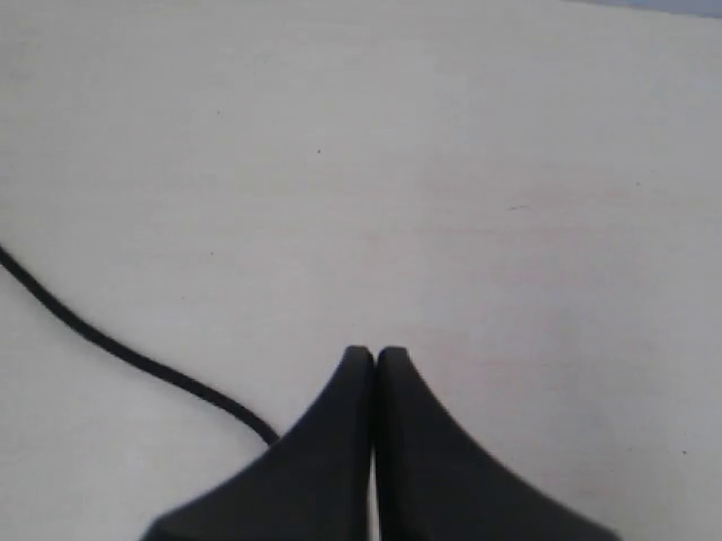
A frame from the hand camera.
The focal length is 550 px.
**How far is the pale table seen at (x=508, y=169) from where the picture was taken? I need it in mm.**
It's 381 mm away.

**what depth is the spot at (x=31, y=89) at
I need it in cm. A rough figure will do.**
Maybe 37 cm.

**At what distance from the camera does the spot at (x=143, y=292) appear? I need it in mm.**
323 mm.

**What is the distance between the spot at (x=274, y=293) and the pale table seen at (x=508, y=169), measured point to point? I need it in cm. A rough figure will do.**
They're about 18 cm apart.

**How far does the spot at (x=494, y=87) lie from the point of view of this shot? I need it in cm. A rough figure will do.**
The depth is 41 cm.

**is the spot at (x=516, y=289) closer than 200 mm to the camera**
Nope

